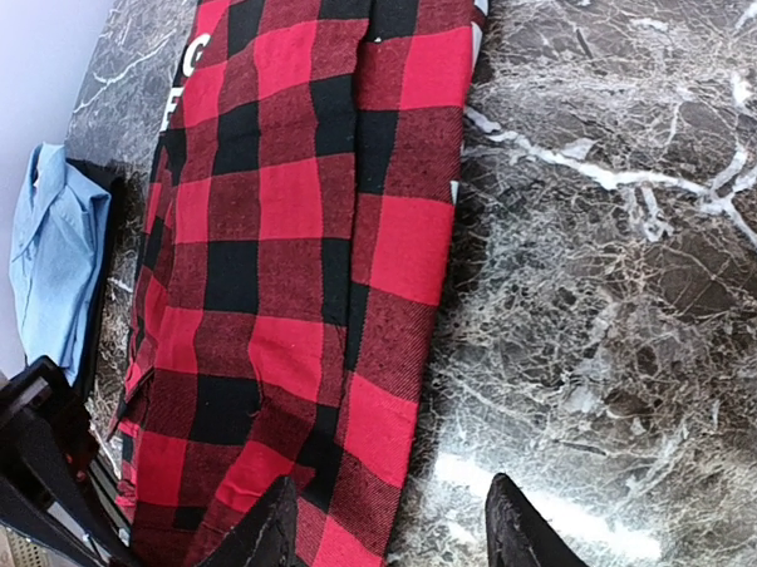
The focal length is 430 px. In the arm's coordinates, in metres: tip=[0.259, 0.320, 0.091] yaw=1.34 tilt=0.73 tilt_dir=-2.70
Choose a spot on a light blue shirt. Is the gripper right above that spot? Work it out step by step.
Light blue shirt: at (50, 264)
Spot straight below the gripper: (489, 423)
Error right in the picture ≈ -0.403 m
Error up in the picture ≈ 0.088 m
Picture right, in the arm's axes = (cos(yaw), sin(yaw)) = (cos(1.34), sin(1.34)) = (0.229, 0.973)
Picture up, in the arm's axes = (-sin(yaw), cos(yaw)) = (-0.973, 0.229)
Move = error right × picture right + error up × picture up = -0.403 × (0.229, 0.973) + 0.088 × (-0.973, 0.229) = (-0.178, -0.372) m
Target = tip + move = (0.259, 0.320) + (-0.178, -0.372) = (0.081, -0.052) m
Distance to move = √((-0.178)² + (-0.372)²) = 0.412 m
Lined up (within 0.02 m)? 0.412 ≥ 0.02, so no
